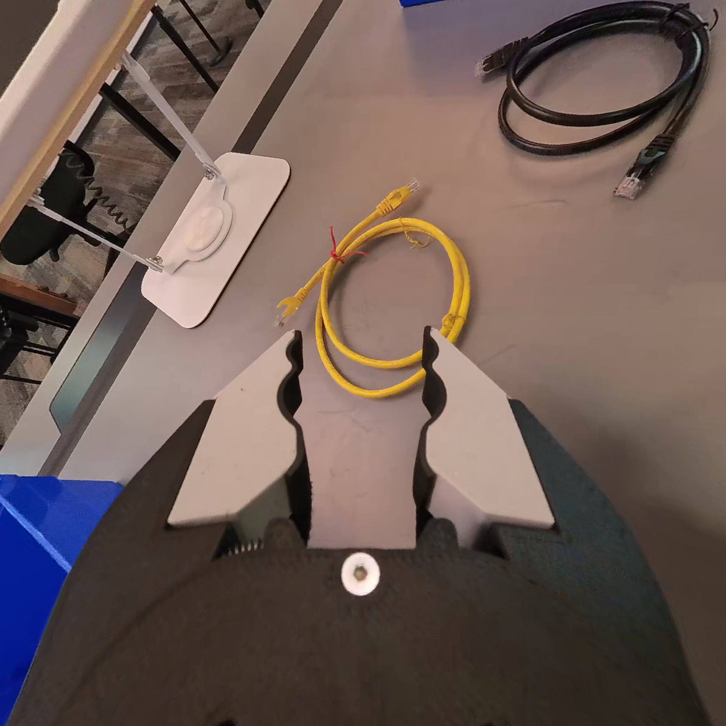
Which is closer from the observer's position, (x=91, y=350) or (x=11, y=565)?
(x=11, y=565)

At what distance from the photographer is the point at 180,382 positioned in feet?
1.082

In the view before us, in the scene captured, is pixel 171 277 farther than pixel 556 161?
Yes

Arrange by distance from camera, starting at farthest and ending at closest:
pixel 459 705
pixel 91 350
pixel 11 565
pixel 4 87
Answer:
pixel 91 350
pixel 11 565
pixel 4 87
pixel 459 705

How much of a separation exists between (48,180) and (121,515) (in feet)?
7.092

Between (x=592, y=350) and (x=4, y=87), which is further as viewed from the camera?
(x=4, y=87)

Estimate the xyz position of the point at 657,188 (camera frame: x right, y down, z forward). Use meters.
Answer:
(0.179, -0.106, 0.185)

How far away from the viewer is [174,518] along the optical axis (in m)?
0.061

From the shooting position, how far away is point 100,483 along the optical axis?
312 mm

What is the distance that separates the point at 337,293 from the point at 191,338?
0.620 ft

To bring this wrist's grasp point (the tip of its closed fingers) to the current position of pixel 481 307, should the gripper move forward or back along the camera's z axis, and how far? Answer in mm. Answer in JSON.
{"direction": "forward", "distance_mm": 60}

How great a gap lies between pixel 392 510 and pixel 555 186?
24.8 centimetres

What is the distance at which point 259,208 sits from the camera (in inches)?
13.73

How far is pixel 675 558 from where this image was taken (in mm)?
140

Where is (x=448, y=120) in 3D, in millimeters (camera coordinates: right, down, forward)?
(76, -215, 270)

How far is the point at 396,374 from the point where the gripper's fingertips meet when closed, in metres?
0.081

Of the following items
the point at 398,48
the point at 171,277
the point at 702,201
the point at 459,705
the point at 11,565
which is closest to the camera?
the point at 459,705

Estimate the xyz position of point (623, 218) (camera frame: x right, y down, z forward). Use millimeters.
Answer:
(161, -89, 189)

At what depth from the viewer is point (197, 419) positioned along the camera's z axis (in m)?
0.084

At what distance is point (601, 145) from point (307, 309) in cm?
24.5

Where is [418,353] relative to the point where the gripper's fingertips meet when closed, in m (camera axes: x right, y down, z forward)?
(0.038, 0.009, 0.058)

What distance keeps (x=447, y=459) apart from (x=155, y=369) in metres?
0.386

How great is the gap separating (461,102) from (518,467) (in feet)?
1.073

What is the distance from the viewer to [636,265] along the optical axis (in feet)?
0.586

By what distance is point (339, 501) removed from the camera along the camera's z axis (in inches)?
8.53

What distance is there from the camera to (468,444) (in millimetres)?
76

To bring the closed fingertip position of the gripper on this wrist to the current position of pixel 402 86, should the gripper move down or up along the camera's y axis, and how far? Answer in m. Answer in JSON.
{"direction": "up", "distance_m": 0.265}
